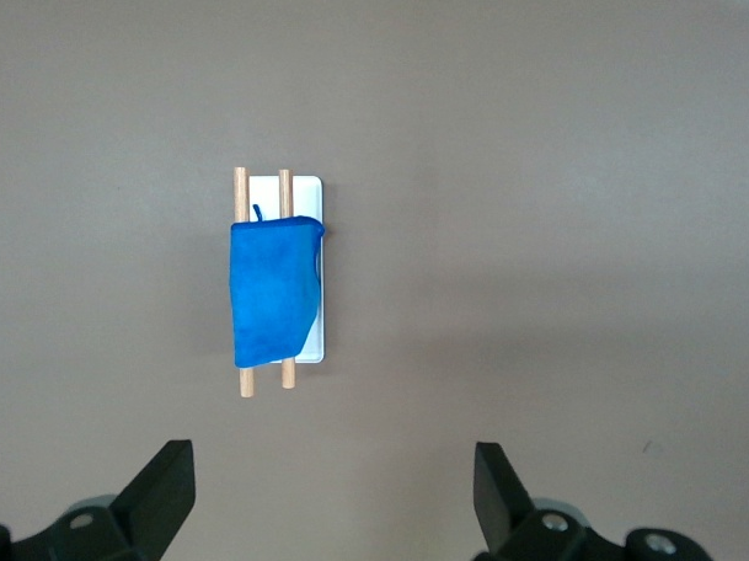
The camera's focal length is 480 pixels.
Operator: Do I correct left or right to get aligned with the rods at (244, 381)?
Robot: Left
Operator: For this image, determine the depth of the rods at (244, 381).
Robot: 51.7 cm
